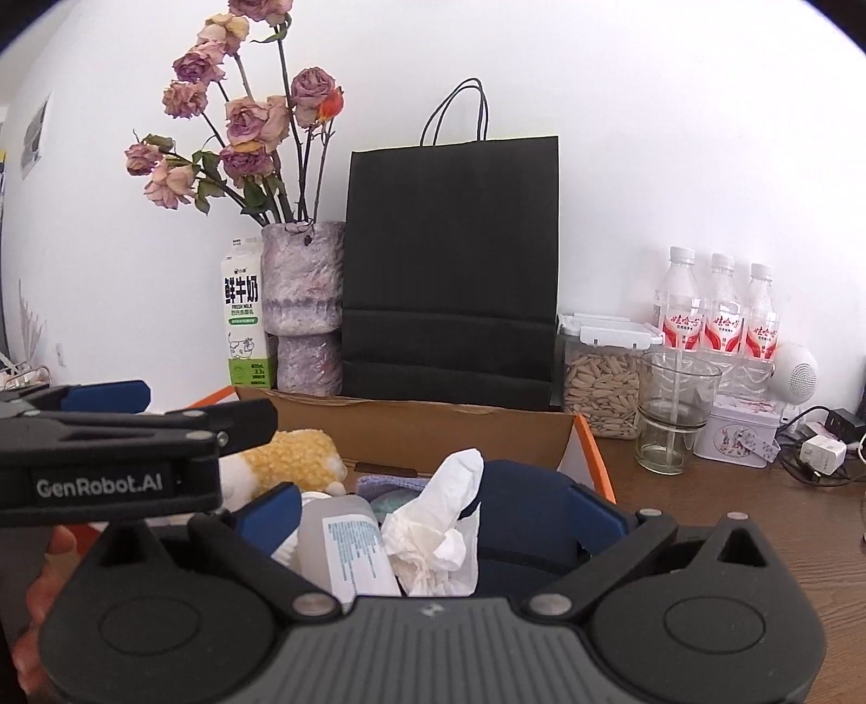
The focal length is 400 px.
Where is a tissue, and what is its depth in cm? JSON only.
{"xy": [431, 548], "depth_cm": 17.3}
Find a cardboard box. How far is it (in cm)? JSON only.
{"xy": [404, 438], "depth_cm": 34.3}
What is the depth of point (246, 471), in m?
0.238
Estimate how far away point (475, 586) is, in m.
0.160
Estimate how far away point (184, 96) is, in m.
0.345
